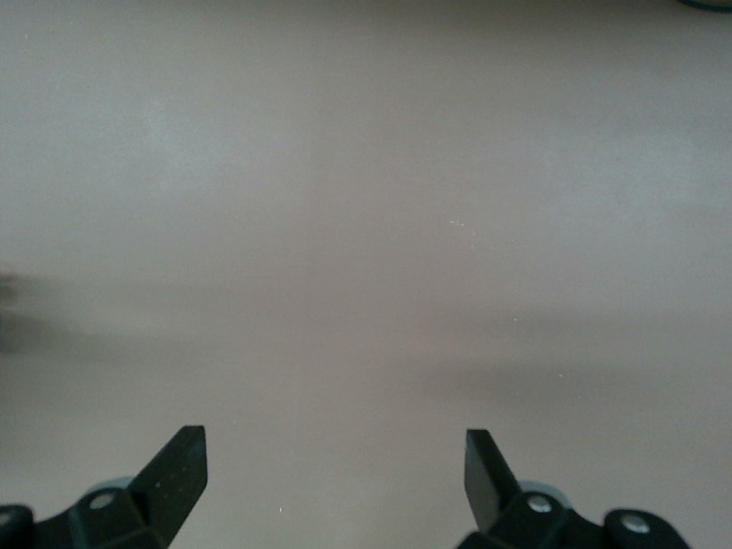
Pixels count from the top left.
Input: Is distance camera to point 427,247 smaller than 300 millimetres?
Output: No
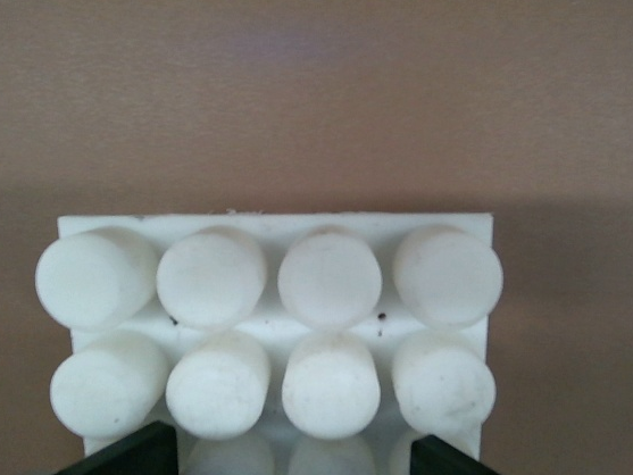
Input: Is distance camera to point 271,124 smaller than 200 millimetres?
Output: Yes
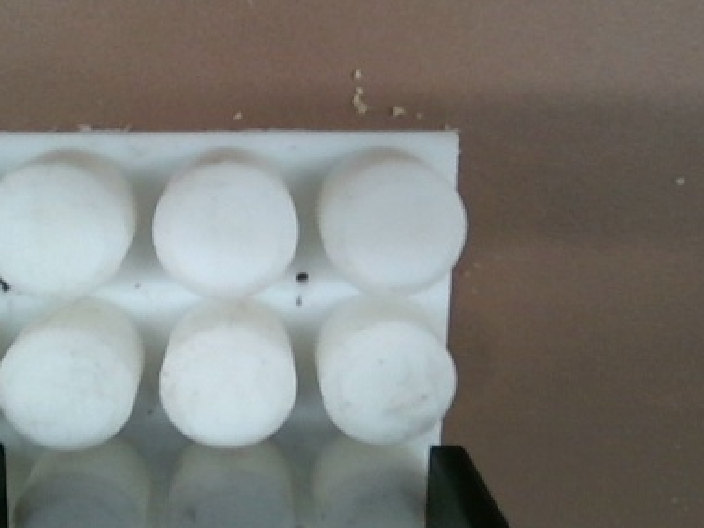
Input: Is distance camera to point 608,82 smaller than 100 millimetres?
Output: No
